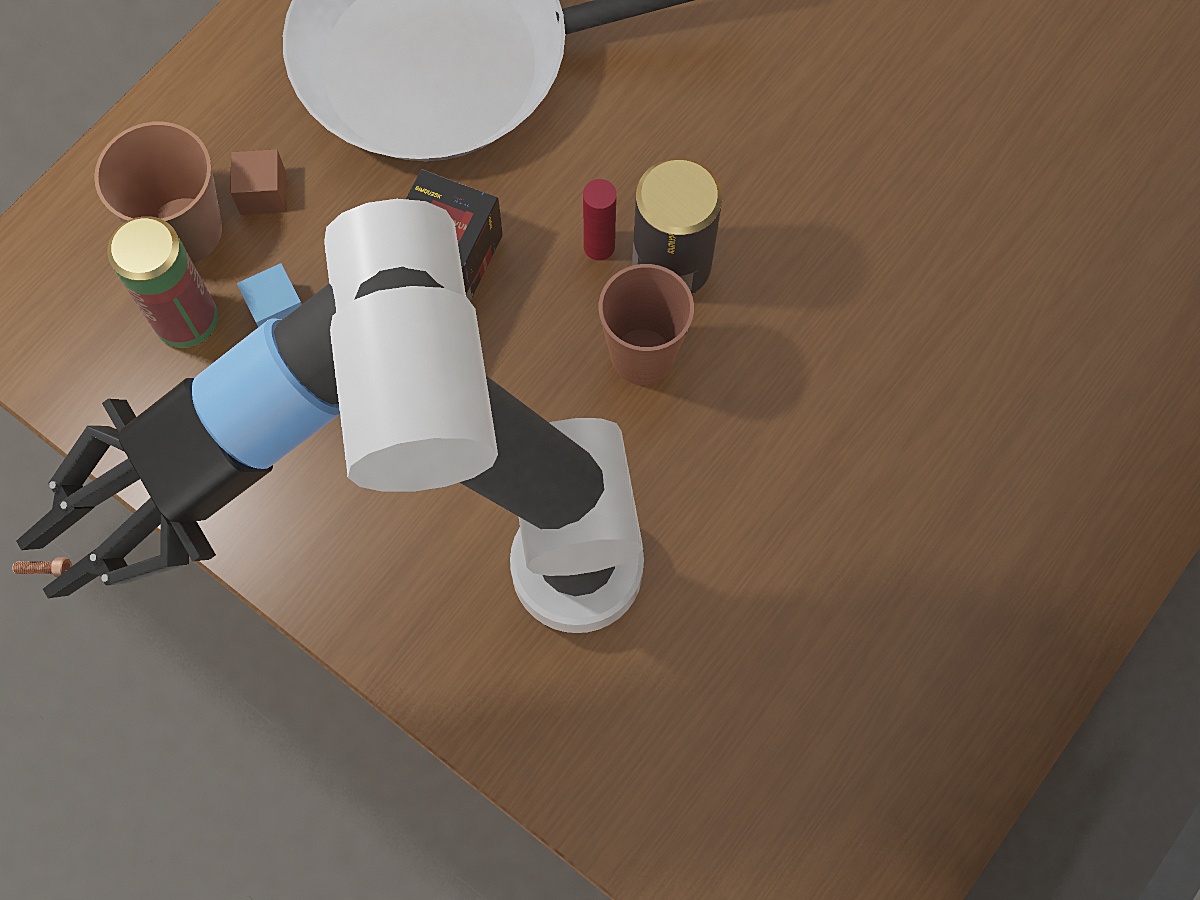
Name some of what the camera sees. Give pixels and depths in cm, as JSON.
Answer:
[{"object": "bolt", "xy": [43, 567], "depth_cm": 96.6}, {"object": "cylinder", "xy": [599, 219], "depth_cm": 121.4}]

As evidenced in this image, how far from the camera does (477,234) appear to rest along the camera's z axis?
121.6cm

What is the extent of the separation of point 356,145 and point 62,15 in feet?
3.445

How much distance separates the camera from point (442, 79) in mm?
1335

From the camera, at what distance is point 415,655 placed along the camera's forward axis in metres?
1.169

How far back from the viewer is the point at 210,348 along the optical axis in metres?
1.253

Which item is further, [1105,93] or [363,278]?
[1105,93]

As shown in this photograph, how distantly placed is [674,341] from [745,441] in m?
0.122

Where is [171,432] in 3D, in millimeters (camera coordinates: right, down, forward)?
(-255, -10, 912)

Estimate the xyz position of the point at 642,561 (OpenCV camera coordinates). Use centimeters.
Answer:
(3.2, 8.4, 116.1)

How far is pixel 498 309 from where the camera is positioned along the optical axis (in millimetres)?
1266

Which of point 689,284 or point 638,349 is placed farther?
point 689,284

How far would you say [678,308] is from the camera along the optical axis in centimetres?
119.7

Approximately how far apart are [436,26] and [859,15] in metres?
0.376

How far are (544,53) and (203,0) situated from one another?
3.175 feet

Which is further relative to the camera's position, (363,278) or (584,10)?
(584,10)

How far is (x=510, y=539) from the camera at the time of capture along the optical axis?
1.200 meters

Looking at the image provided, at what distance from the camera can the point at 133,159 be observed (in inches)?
48.54
